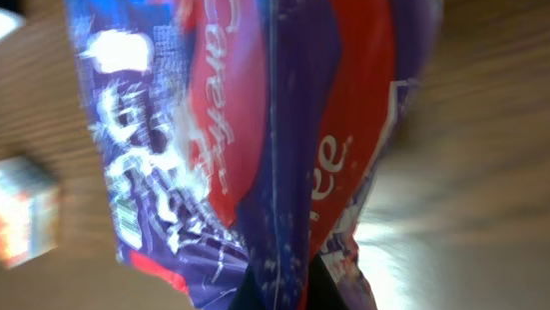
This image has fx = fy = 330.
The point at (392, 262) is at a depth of 17cm.
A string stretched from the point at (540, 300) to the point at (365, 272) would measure 8cm.
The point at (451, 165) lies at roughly 14cm from the camera.
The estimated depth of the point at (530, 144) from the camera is 13cm.
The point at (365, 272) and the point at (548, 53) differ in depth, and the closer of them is the point at (548, 53).
